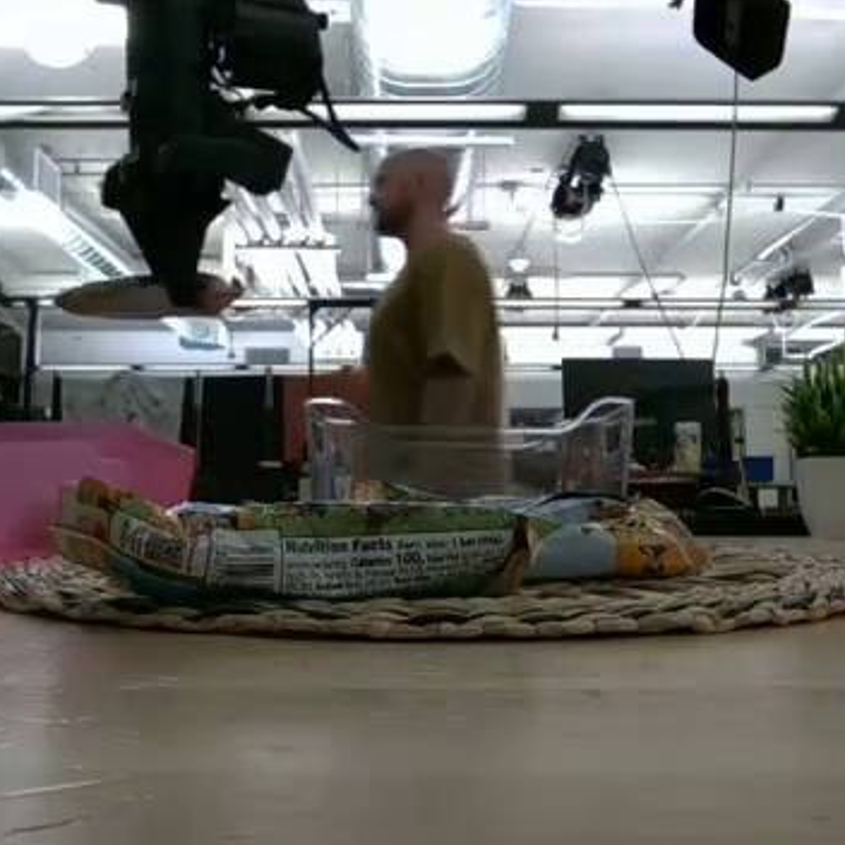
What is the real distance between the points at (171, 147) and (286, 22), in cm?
15.7
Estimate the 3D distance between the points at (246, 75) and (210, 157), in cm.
12.0
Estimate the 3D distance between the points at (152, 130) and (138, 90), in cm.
2.6
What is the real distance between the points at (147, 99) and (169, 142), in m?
0.083
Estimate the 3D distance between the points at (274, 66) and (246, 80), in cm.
2.3
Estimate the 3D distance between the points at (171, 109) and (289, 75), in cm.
9.3
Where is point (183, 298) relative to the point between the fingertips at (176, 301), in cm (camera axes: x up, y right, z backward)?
0.1, 0.7, 0.8
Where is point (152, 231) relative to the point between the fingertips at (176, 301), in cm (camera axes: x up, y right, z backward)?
4.2, -0.6, 3.5
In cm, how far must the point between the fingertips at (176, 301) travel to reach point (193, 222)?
5.8
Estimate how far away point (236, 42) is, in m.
0.541
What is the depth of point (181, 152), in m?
0.461
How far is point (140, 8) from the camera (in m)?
0.514
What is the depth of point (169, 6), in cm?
51.3
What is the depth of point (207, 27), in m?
0.536
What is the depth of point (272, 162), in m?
0.565
